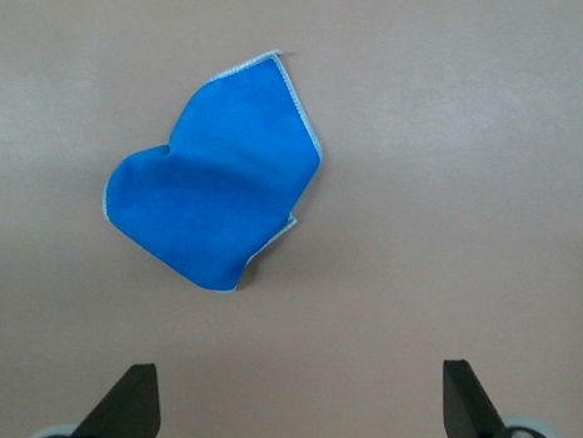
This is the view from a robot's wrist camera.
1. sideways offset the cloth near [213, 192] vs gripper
Left by 10.3 cm
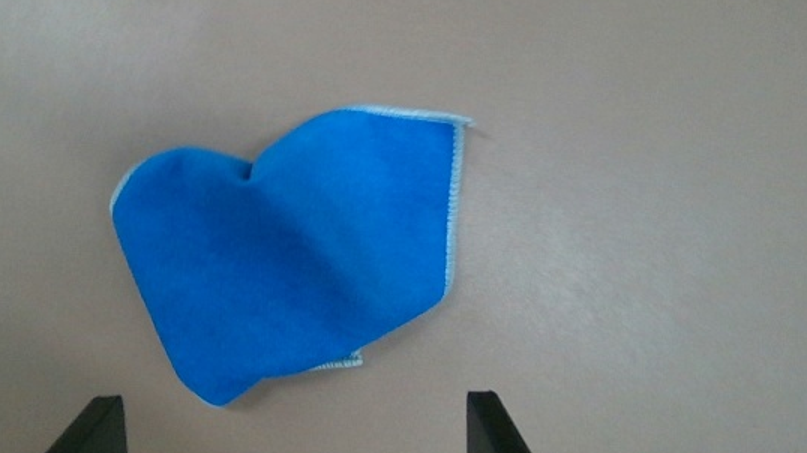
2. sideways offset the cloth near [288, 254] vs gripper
Left by 1.6 cm
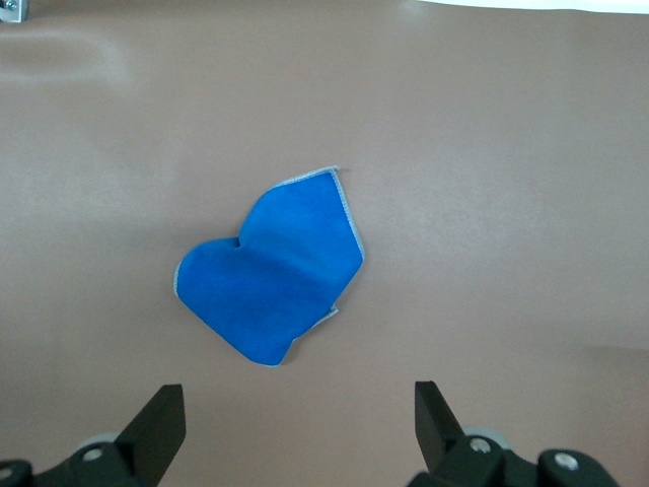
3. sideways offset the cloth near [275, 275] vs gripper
Left by 4.4 cm
